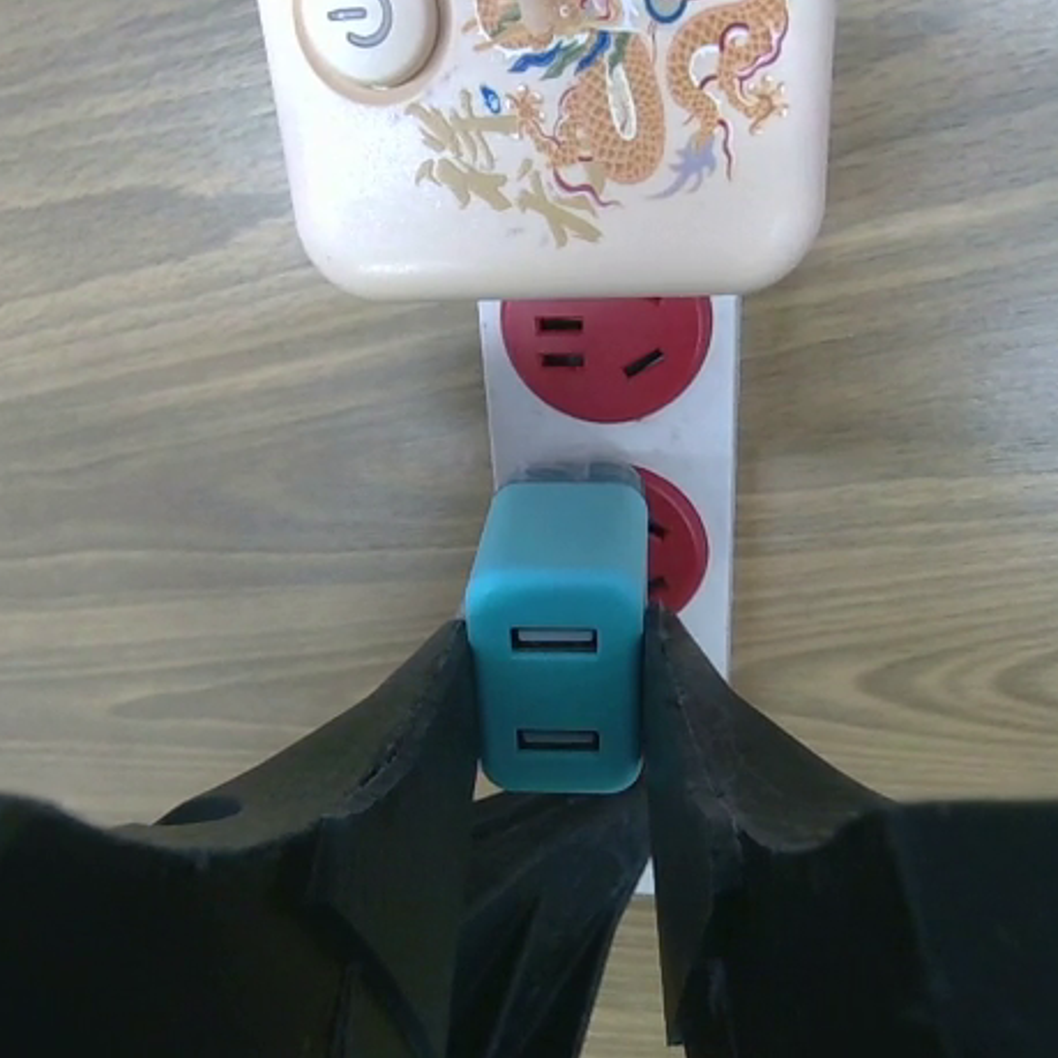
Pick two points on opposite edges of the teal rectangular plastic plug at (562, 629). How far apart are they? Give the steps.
Physical size ≈ 2.5 cm
Edges: (469, 629), (641, 629)
Size in pixels = 641 − 469 = 172 px
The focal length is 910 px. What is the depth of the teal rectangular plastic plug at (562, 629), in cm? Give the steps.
Depth = focal length × physical size ÷ size in pixels = 910 × 2.5 ÷ 172 = 13.2 cm
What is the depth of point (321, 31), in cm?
8.8
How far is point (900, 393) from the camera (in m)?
0.184
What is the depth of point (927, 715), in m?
0.213
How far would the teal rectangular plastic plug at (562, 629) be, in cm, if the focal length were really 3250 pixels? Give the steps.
Depth = focal length × physical size ÷ size in pixels = 3250 × 2.5 ÷ 172 = 47.2 cm
